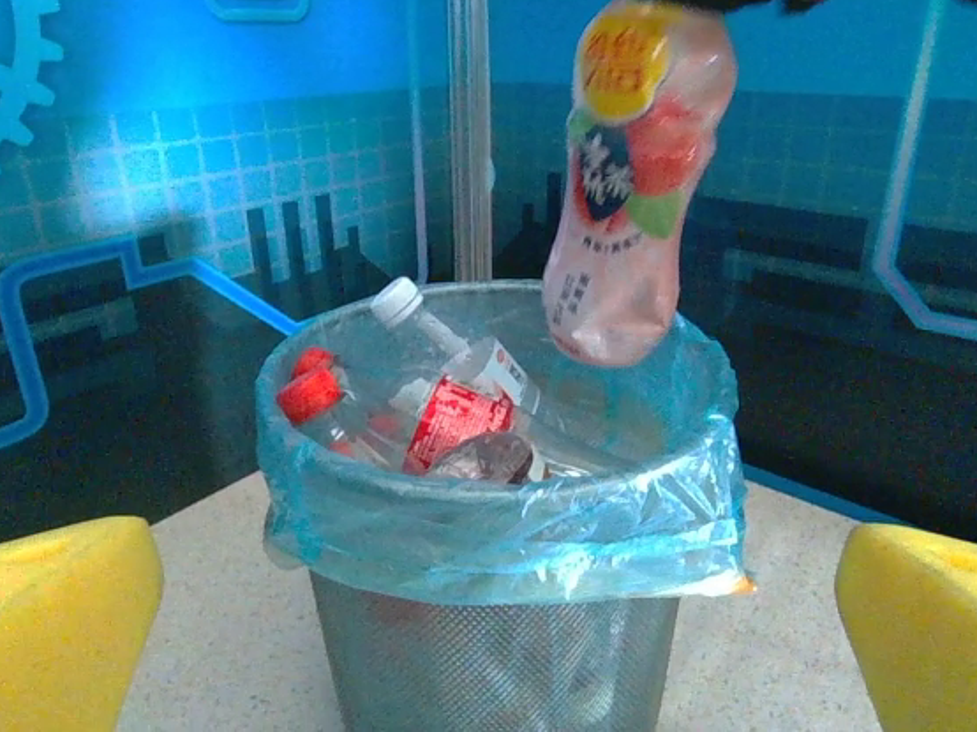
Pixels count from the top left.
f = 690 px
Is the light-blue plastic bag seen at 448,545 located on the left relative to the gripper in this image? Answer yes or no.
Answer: yes
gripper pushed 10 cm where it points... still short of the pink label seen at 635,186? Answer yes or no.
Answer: yes
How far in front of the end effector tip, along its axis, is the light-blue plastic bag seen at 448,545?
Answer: 13.2 cm
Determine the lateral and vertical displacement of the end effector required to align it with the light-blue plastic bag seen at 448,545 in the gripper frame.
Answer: left by 1.8 cm, down by 13.6 cm
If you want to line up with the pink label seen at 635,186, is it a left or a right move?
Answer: right
